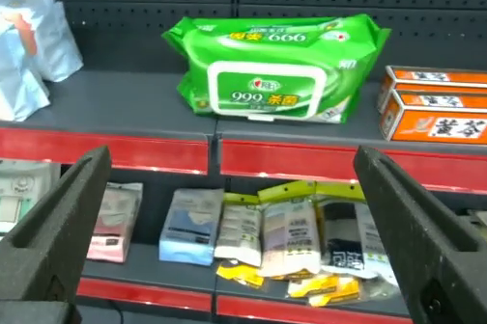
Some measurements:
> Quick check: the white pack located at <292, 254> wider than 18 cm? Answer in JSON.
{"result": false}
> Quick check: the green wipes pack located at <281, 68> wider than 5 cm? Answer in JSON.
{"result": true}
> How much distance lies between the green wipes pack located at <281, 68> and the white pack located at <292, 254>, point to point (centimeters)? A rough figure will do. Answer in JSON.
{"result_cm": 43}
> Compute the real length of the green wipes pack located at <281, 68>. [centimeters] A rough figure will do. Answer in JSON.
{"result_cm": 18}
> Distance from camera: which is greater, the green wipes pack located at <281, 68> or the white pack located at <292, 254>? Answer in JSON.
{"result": "white pack"}
